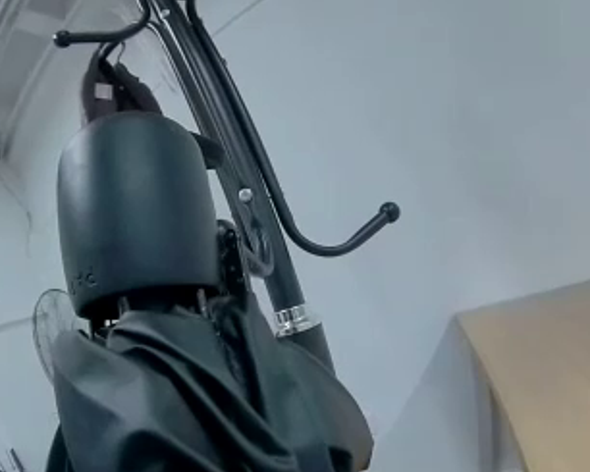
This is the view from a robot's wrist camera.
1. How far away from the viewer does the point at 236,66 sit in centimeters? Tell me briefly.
Maybe 125.2 cm.
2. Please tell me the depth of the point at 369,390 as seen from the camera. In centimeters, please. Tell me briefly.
It's about 106.7 cm away.
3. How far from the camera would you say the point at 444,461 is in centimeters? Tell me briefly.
Approximately 94.5 cm.
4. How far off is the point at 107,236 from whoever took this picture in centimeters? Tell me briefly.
The depth is 8.0 cm.
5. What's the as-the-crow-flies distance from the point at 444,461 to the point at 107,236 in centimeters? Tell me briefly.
Looks like 140.0 cm.
